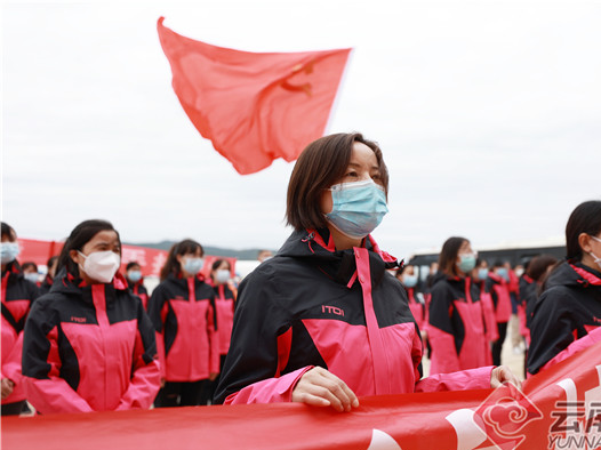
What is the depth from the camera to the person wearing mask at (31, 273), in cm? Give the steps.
Edges: (31, 261), (31, 282)
Actual size across the view ≈ 32.6 cm
Size in the image = 282 − 261 = 21 px
Focal length ≈ 610 px
Distance from the camera = focal length × actual size / size in the image = 610 × 32.6 / 21 = 947.0 cm
